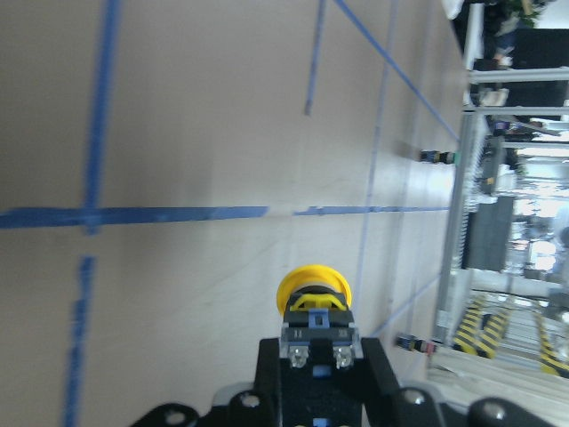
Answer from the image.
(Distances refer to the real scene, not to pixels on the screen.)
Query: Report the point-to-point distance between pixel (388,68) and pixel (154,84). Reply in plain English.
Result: The estimated distance from pixel (154,84) to pixel (388,68) is 0.515 m.
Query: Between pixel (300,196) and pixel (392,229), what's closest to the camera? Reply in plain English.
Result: Looking at pixel (300,196) and pixel (392,229), the camera sits closer to pixel (300,196).
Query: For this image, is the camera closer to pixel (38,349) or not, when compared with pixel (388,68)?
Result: Yep
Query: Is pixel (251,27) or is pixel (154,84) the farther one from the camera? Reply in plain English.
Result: For pixel (251,27) versus pixel (154,84), the deeper object is pixel (251,27).
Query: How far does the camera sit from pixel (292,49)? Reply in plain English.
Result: Along the camera's viewing axis, pixel (292,49) is 0.397 m out.
